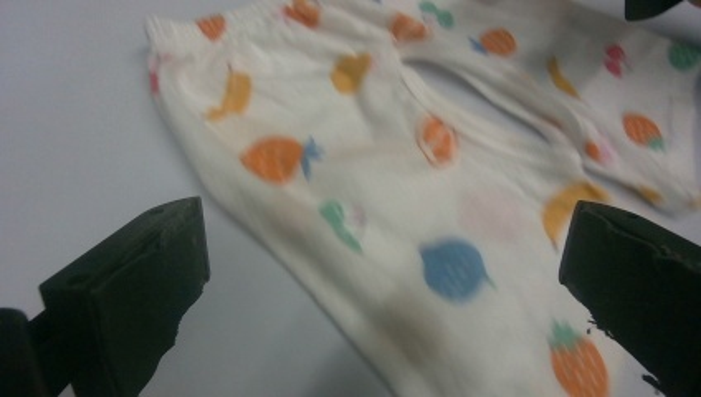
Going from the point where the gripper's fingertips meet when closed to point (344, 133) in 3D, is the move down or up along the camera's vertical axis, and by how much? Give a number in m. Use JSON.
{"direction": "up", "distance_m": 0.041}

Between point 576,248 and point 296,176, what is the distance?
0.114m

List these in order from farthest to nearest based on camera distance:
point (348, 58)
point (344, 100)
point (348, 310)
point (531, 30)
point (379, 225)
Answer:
point (531, 30)
point (348, 58)
point (344, 100)
point (379, 225)
point (348, 310)

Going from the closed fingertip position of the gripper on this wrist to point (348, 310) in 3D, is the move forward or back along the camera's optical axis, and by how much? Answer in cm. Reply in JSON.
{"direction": "forward", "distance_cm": 2.8}

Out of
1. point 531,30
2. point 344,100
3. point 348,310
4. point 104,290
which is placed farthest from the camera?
point 531,30

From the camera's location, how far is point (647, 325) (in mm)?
67

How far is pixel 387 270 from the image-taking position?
152 mm

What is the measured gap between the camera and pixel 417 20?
0.800ft

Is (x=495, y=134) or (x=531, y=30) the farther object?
(x=531, y=30)

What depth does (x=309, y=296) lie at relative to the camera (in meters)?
0.143

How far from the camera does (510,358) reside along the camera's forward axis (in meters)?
0.140

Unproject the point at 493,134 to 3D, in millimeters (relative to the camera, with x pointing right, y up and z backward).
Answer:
(81, 36, -203)

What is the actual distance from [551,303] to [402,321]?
0.067 metres

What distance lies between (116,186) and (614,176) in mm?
253

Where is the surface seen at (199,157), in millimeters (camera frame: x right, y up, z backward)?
(-71, 19, -168)

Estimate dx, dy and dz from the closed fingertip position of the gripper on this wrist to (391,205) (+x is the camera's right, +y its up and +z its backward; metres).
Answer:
(0.009, 0.004, -0.054)

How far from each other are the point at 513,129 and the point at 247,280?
166 mm

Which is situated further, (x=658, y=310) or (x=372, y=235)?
(x=372, y=235)

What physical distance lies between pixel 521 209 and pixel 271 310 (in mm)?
127

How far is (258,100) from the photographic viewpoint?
0.191m

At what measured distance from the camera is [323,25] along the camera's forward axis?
0.233m

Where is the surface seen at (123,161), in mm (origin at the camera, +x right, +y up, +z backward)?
(-104, 17, -163)

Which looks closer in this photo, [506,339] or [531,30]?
[506,339]

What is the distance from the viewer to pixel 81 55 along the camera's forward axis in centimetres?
19.3

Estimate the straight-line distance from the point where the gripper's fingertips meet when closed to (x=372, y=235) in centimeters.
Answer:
4.6

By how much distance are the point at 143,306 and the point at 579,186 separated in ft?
0.673

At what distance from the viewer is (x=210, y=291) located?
13.9 cm
